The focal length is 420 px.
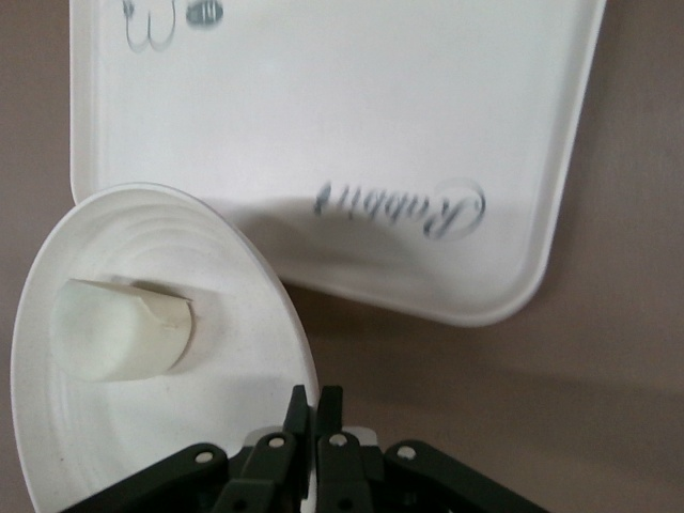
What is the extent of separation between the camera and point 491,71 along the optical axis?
0.174 m

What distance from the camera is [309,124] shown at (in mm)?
212

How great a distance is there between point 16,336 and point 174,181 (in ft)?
0.388

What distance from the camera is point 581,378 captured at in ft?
0.587

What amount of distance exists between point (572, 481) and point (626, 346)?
6.8 cm

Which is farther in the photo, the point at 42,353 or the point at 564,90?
the point at 42,353

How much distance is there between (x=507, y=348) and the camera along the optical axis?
7.49 inches

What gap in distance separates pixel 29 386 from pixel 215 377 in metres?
0.114

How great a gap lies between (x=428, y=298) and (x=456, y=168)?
6.2cm

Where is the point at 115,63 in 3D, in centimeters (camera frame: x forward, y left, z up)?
(26.8, 14.9, 12.7)

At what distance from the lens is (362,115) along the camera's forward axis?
200mm

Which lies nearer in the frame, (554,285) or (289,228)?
(554,285)

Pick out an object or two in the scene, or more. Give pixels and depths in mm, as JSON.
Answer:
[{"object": "bun", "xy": [128, 331], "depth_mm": 171}]

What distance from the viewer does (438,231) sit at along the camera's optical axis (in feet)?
0.629

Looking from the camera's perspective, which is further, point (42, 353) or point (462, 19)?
point (42, 353)

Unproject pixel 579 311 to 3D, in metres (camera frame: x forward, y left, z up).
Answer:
(0.176, -0.101, -0.023)

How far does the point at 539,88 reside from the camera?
0.167 metres

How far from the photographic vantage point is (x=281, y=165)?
22.2cm
